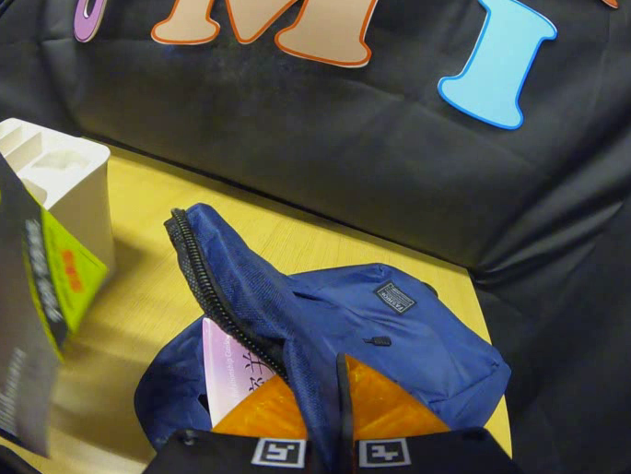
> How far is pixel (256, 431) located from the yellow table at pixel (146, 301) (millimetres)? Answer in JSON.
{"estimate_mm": 332}
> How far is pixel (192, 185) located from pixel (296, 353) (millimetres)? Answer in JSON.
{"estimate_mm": 586}
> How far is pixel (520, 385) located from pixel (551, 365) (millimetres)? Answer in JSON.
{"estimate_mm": 126}
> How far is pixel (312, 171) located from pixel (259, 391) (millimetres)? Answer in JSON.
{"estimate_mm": 478}
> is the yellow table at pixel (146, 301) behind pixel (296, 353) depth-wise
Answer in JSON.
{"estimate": true}
